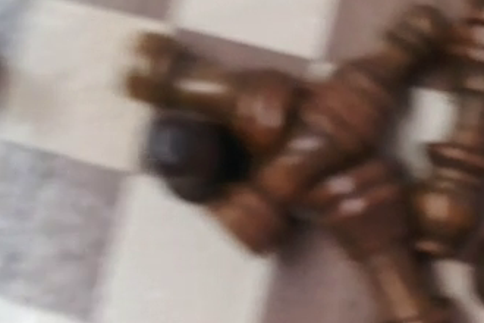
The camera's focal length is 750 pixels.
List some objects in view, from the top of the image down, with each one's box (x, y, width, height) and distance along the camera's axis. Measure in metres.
1. brown wooden chess piece: [211, 6, 238, 247], 0.128 m
2. brown wooden chess piece: [126, 32, 181, 127], 0.128 m
3. brown wooden chess piece: [144, 113, 107, 91], 0.118 m

